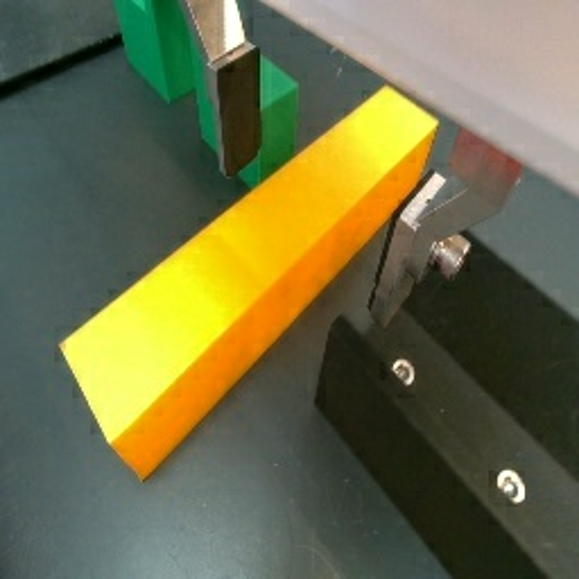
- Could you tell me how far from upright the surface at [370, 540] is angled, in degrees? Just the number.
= 90
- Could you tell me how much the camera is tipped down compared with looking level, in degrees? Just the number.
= 53
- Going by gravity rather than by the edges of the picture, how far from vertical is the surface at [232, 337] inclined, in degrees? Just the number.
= 1
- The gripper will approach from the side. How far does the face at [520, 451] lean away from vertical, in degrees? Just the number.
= 89
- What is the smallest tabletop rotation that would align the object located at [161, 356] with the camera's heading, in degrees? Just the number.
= 41
